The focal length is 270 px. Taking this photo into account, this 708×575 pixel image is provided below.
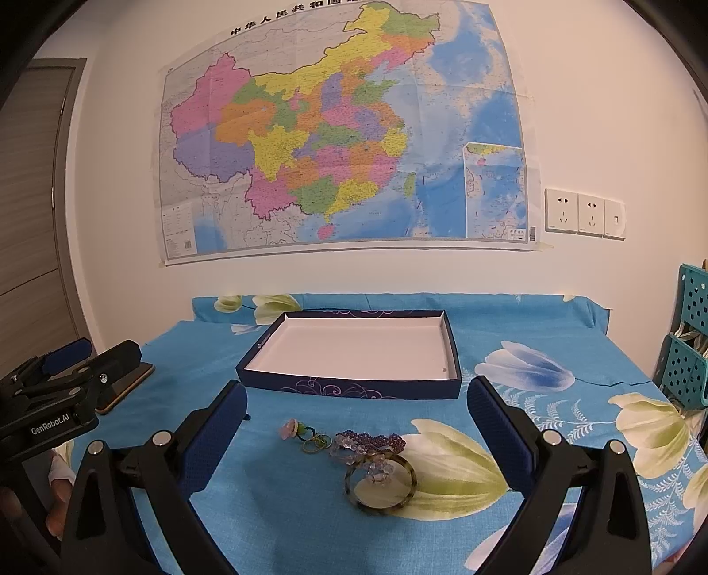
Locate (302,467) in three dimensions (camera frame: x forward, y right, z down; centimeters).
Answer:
(22.7, -5.1, 15.7)

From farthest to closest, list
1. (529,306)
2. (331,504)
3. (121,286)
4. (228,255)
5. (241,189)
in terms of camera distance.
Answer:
(121,286), (228,255), (241,189), (529,306), (331,504)

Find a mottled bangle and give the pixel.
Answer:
[381, 487]

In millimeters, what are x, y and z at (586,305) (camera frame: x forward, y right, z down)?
(448, 522, -1)

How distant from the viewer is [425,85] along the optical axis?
0.388 meters

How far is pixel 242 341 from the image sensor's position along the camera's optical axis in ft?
1.589

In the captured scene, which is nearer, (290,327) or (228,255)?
(290,327)

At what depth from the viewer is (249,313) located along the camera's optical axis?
23.74 inches

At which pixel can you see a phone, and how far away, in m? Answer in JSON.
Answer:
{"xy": [128, 385], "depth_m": 0.322}

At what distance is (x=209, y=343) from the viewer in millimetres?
479

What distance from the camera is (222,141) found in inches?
19.66

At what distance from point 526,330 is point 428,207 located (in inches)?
11.80

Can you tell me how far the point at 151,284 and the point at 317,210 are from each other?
0.615 metres

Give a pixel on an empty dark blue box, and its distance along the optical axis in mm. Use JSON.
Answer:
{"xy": [448, 341], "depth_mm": 393}

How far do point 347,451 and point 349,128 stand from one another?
0.533 metres

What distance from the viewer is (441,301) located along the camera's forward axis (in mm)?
519

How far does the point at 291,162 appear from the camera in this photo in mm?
494

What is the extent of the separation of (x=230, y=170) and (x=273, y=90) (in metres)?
0.213

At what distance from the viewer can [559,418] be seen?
0.753ft

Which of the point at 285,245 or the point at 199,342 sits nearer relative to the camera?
the point at 199,342
